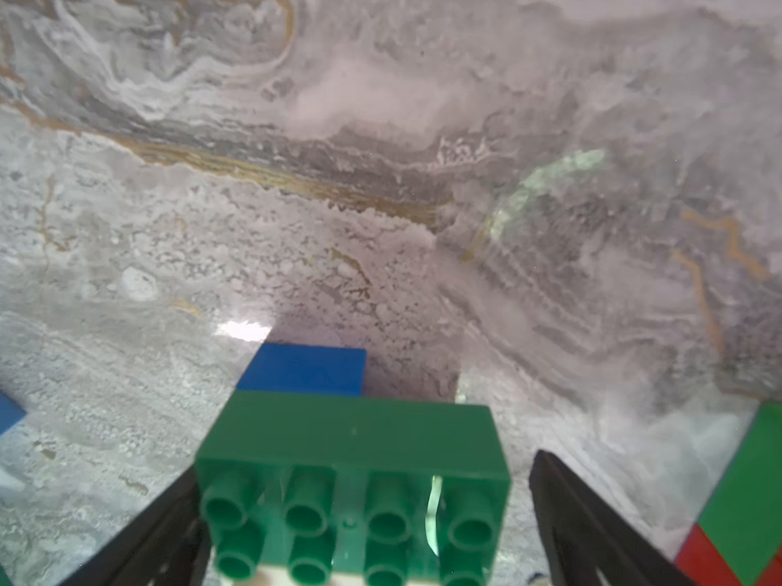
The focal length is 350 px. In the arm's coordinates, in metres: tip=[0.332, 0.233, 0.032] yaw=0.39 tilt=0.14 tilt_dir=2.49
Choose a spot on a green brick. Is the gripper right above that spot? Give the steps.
Green brick: at (349, 438)
Going straight down, the gripper lands at: (376, 473)
Offset right in the image: about -0.004 m
Offset up in the image: about 0.023 m
Image right, in the arm's axes = (cos(yaw), sin(yaw)) = (cos(0.39), sin(0.39)) = (0.925, 0.380)
Image up, in the arm's axes = (-sin(yaw), cos(yaw)) = (-0.380, 0.925)
Move = offset right * image right + offset up * image up = -0.004 * (0.925, 0.380) + 0.023 * (-0.380, 0.925) = (-0.012, 0.020) m
New position = tip + move = (0.332, 0.233) + (-0.012, 0.020) = (0.320, 0.253) m
Distance to move = sqrt((-0.012)^2 + 0.020^2) = 0.023 m
Lined up (within 0.02 m)? 0.023 >= 0.02, so no
